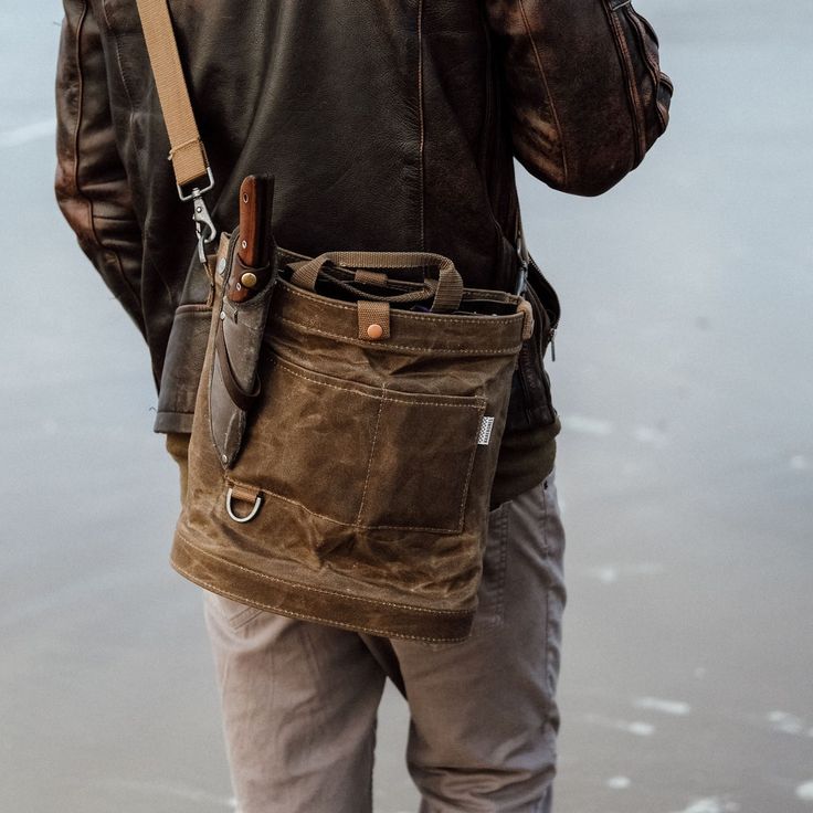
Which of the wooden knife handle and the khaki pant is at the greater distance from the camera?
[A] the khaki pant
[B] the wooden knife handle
[A]

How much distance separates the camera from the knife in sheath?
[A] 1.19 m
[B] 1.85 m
[B]

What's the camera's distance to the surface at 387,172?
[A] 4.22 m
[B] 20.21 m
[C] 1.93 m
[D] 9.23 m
[C]

